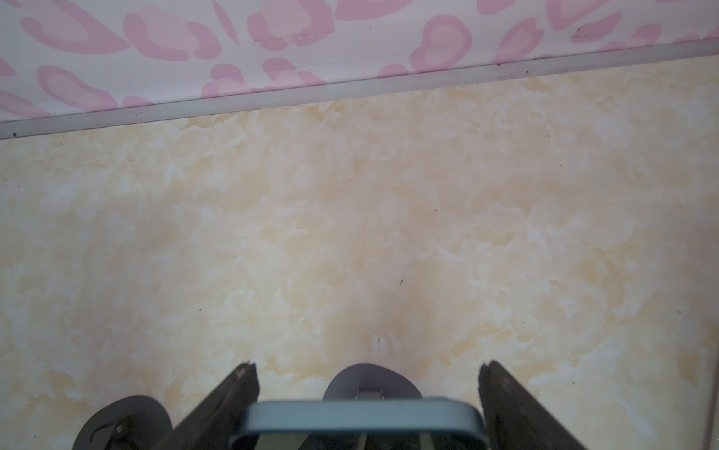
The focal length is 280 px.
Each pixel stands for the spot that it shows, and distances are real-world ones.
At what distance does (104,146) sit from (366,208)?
10.88 inches

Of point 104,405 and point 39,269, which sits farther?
point 39,269

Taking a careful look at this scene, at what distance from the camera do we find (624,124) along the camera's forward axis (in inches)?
9.57

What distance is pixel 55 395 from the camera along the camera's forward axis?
23.5cm

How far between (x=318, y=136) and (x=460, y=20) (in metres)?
0.161

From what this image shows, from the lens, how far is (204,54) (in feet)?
0.865

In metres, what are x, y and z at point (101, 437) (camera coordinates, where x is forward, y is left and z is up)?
(0.210, 0.188, -0.145)

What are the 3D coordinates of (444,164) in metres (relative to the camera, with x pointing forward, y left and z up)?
(0.250, -0.077, 0.051)

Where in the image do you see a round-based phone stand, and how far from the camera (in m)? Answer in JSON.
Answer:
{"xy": [366, 379], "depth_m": 0.213}

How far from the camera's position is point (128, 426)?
0.220 metres

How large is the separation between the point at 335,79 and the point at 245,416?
0.297 metres

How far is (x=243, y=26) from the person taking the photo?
24.0cm

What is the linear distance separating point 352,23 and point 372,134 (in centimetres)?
9.0

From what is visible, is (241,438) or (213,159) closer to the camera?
(241,438)

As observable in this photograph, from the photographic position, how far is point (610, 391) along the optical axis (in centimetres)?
19.8

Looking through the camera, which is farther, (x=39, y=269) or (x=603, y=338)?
(x=39, y=269)

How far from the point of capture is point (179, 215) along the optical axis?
26.3 centimetres

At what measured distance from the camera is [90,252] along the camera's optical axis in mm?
262
